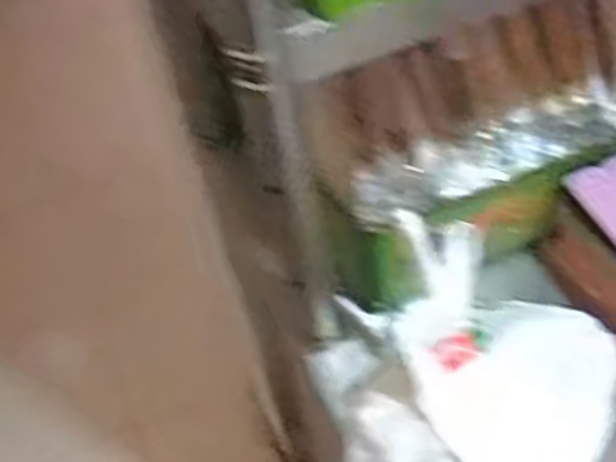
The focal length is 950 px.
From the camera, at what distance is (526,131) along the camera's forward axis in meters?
0.795

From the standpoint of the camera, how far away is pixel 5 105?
1799mm

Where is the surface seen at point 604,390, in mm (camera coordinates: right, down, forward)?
(206, 111, 641)

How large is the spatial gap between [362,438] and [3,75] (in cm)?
133.9

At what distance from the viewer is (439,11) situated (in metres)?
0.558

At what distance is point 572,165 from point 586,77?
0.121 meters

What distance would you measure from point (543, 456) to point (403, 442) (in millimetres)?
94

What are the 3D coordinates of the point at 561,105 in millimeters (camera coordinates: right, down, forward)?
(211, -105, 782)

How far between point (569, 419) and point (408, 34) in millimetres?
278

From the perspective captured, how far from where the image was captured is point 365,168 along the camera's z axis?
72.9 cm

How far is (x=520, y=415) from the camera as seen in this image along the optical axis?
625mm

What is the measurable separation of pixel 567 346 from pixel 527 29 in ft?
0.929

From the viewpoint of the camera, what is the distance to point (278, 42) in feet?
1.768

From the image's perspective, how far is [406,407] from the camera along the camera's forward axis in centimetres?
62.8

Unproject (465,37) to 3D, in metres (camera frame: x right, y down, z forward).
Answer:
(0.130, -0.159, 0.786)

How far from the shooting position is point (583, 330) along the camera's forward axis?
2.171ft

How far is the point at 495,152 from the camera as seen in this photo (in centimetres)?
79.1

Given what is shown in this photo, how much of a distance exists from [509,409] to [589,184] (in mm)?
184
